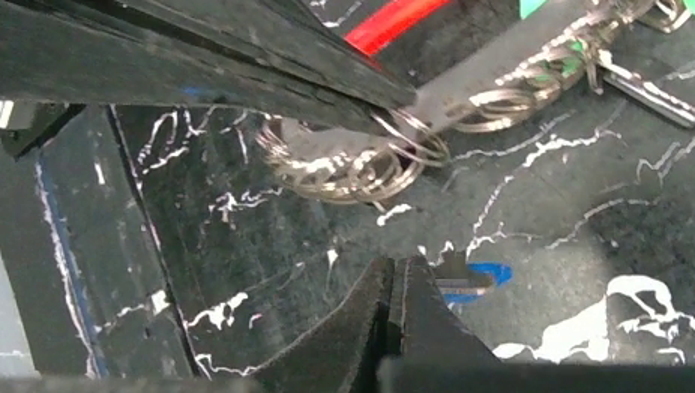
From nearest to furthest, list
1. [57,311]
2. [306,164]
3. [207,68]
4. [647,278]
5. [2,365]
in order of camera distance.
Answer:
[207,68] < [306,164] < [647,278] < [57,311] < [2,365]

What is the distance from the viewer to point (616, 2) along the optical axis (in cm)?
16.1

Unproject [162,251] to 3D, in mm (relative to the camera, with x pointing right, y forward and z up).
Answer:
(-89, 334, -27)

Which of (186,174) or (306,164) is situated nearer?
(306,164)

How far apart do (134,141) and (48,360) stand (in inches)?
5.63

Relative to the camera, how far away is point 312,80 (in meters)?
0.13

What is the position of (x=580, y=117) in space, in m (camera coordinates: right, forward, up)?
(0.079, 0.212, 0.027)

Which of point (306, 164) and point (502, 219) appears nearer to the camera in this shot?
point (306, 164)

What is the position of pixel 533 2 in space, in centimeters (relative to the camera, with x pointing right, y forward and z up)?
(6.4, 21.8, 6.7)

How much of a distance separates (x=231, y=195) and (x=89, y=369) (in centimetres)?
13.8

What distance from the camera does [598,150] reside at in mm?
209

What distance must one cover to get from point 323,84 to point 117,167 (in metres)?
0.25

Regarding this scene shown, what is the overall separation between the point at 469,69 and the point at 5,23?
0.326ft

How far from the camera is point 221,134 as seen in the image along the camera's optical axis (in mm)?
309

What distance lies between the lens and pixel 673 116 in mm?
194

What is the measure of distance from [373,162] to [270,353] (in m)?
0.16

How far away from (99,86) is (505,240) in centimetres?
15.2

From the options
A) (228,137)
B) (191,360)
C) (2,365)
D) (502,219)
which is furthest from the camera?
(2,365)

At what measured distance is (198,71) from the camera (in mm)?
124

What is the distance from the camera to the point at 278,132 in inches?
7.10

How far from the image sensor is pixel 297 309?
286 millimetres

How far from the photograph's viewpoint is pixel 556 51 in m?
0.16

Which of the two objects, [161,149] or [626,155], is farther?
[161,149]
